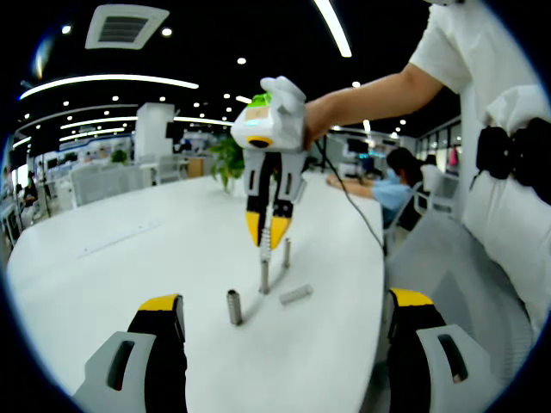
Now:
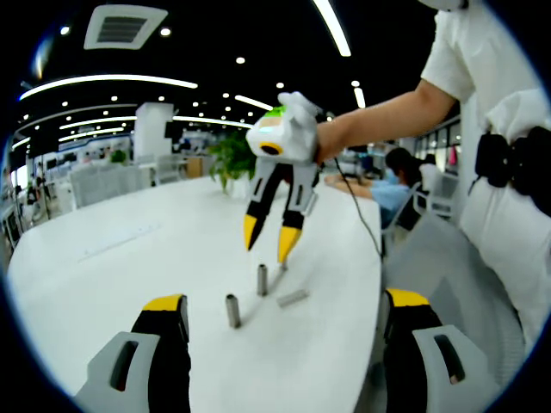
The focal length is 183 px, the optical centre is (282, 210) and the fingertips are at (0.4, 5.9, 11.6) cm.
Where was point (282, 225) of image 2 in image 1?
[273, 215]
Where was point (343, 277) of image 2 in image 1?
[345, 274]
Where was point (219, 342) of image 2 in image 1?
[220, 339]
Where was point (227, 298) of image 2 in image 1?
[229, 293]
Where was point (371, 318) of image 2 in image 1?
[375, 315]
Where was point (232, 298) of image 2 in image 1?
[233, 293]
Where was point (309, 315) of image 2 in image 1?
[311, 312]
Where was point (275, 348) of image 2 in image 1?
[277, 346]
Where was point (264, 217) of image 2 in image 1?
[265, 212]
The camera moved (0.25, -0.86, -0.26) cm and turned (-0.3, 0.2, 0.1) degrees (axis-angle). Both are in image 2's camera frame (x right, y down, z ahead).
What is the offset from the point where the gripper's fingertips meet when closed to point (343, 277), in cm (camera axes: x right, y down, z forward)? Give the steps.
In image 1: (345, 274)
Lens distortion: small
Corrected for the turn = (345, 274) rotated by (0.3, -0.2, -0.1) degrees = (344, 273)
Shift in y = 273 - 277 = -4 px, too small to triangulate
Depth by eye ≈ 32.1 cm
Right of the camera ≈ 11.6 cm
Down from the camera ≈ 12.9 cm
Offset = (right, down, depth) - fingertips = (11.6, 12.9, 32.1) - (0.4, 5.9, 11.6) = (11.2, 7.0, 20.5) cm
Between the fingers? no
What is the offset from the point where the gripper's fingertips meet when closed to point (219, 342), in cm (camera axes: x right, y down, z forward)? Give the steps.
In image 1: (220, 339)
Lens distortion: too large to triangulate
Depth by eye ≈ 17.6 cm
Right of the camera ≈ -7.9 cm
Down from the camera ≈ 16.6 cm
Offset = (right, down, depth) - fingertips = (-7.9, 16.6, 17.6) - (0.4, 5.9, 11.6) = (-8.3, 10.7, 6.0) cm
Between the fingers? no
